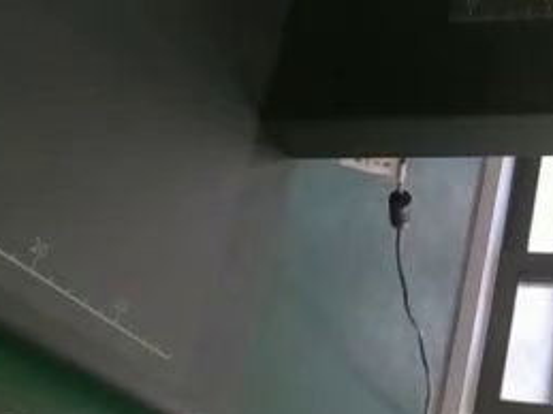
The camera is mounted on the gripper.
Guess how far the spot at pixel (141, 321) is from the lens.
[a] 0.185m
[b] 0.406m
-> b
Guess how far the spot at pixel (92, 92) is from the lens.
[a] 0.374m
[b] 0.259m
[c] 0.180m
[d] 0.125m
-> a
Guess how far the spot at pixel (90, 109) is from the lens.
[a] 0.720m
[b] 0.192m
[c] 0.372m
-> c
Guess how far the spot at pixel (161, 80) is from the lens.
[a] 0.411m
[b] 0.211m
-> a
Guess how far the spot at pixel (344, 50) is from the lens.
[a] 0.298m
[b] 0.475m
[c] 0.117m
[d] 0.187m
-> b
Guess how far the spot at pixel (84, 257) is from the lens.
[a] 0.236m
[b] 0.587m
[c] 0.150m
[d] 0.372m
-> d
